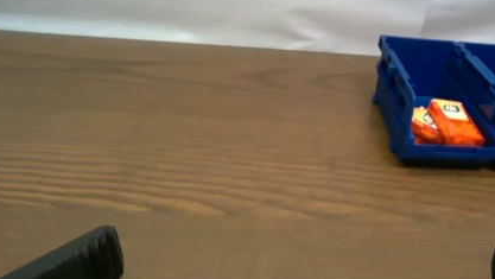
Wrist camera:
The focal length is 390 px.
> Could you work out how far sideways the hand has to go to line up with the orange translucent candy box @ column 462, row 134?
It comes to 143 millimetres to the right.
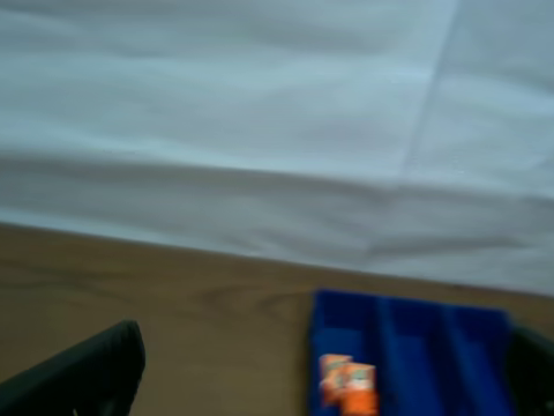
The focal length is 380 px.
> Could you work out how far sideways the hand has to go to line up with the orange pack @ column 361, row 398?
It comes to 41 millimetres to the right.
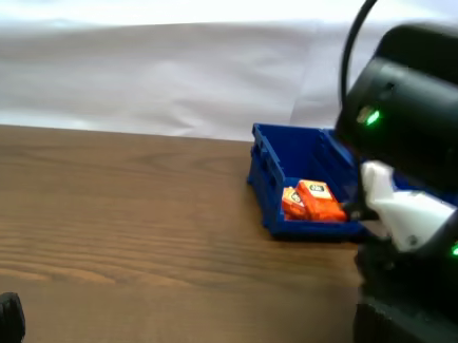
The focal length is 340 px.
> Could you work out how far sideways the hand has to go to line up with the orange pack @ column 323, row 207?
It comes to 140 millimetres to the right.
